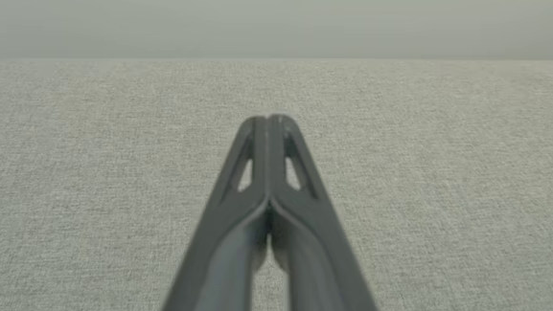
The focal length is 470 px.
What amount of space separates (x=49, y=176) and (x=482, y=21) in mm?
620

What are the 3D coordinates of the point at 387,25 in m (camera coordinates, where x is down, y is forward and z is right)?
(-0.190, 0.669, 0.161)

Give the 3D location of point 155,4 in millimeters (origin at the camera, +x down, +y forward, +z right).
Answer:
(-212, 626, -169)

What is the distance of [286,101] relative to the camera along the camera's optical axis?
382 millimetres

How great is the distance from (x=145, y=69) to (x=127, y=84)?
34mm

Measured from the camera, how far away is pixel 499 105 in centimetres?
40.9

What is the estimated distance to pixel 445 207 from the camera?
0.303 m

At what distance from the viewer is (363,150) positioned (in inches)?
13.28

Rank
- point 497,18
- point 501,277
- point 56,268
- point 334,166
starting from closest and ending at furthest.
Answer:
point 56,268
point 501,277
point 334,166
point 497,18

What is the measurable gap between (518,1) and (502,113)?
1.158 ft

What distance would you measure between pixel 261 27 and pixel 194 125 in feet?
1.172

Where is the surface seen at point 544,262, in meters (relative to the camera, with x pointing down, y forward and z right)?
(0.060, 0.277, 0.151)

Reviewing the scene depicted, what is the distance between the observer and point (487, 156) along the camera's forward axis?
0.346 meters

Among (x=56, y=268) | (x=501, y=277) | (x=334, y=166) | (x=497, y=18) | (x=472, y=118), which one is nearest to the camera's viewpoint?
(x=56, y=268)

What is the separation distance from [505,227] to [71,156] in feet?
0.914

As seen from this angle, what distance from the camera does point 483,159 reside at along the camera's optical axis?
344 mm

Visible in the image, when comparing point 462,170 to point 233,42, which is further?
point 233,42

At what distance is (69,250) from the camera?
0.254 m

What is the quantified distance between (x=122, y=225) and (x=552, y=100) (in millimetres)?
379

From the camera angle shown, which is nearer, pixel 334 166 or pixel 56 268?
pixel 56 268

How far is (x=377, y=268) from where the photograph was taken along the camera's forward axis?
264 millimetres

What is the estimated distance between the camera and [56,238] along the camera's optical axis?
0.258m
